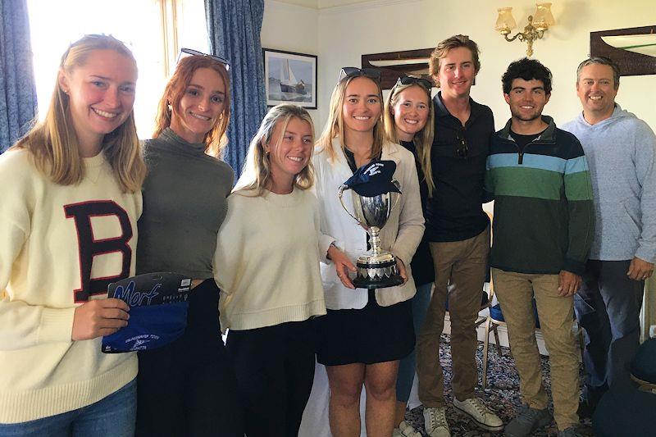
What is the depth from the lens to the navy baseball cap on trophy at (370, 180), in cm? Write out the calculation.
Edge pixels: (342, 190), (398, 181)
True size parallel to the image plane ~ 18.5 cm
Apparent size = sqrt((398 - 342)**2 + (190 - 181)**2) = 57 px
Focal length ~ 570 px
Distance = focal length * true size / apparent size = 570 * 18.5 / 57 = 185.0 cm
